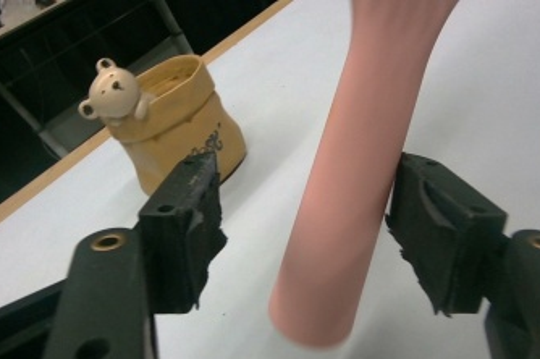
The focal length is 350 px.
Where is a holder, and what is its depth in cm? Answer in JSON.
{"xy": [185, 131], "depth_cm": 22.3}
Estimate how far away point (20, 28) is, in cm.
86.4
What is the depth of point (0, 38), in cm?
84.7
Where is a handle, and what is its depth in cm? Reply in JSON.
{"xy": [353, 185], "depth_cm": 9.4}
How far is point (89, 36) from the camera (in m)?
1.56
